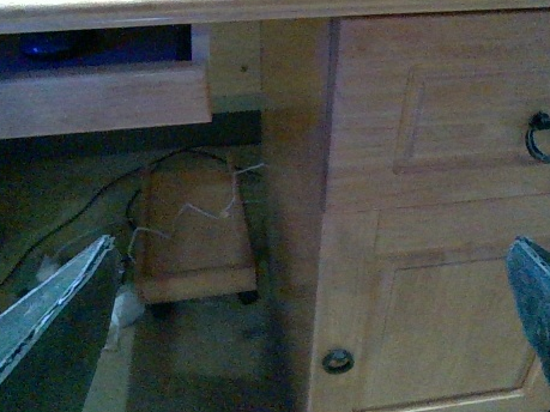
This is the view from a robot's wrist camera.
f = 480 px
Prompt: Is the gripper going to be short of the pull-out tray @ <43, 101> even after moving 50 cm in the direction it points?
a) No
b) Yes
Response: a)

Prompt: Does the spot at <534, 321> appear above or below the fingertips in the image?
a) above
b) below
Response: b)

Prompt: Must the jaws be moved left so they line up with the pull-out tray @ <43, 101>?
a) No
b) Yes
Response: b)

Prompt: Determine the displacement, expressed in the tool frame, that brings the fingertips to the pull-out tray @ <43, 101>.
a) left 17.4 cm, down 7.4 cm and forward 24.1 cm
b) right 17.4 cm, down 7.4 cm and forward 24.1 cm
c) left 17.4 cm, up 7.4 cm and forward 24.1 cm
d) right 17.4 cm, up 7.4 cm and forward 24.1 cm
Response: a)

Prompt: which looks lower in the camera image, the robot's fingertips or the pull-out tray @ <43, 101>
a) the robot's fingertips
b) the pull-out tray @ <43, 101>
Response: a)

